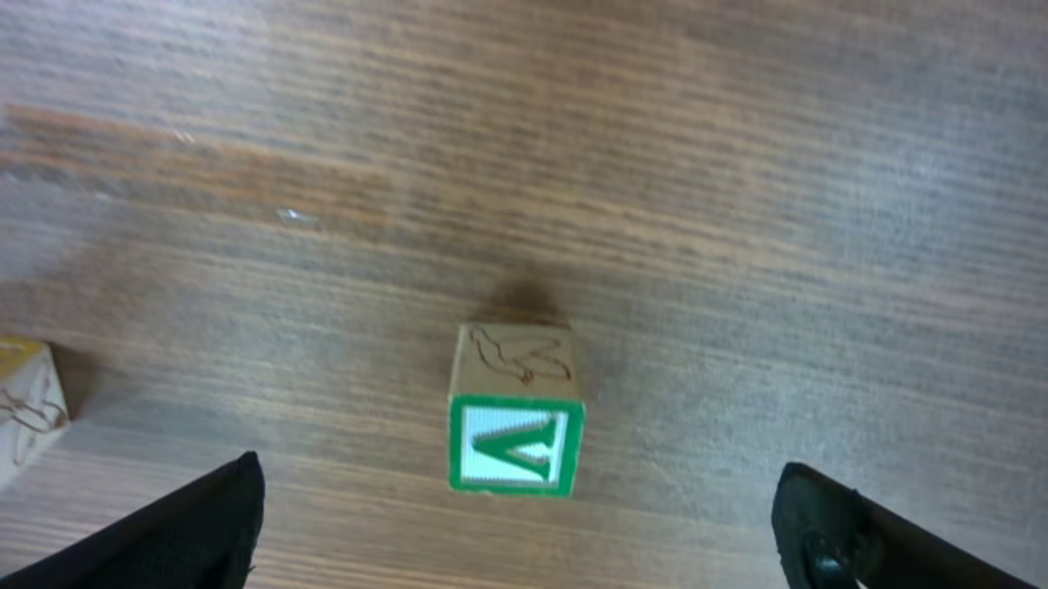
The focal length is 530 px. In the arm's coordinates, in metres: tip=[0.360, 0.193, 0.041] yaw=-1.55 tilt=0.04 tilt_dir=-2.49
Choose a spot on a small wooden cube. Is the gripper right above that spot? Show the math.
Small wooden cube: pixel (518, 408)
Spot straight below the gripper: (516, 410)
Offset right in the picture: about 0.000 m
Offset up in the picture: about 0.000 m
Picture right, in the arm's axes = (cos(yaw), sin(yaw)) = (cos(-1.55), sin(-1.55)) = (0.021, -1.000)
Picture up, in the arm's axes = (-sin(yaw), cos(yaw)) = (1.000, 0.021)
Move = offset right * picture right + offset up * picture up = 0.000 * (0.021, -1.000) + 0.000 * (1.000, 0.021) = (0.000, 0.000) m
New position = tip + move = (0.360, 0.193) + (0.000, 0.000) = (0.360, 0.193) m
Distance to move = sqrt(0.000^2 + 0.000^2) = 0.000 m
Lined up (within 0.02 m)? 0.000 < 0.02, so yes
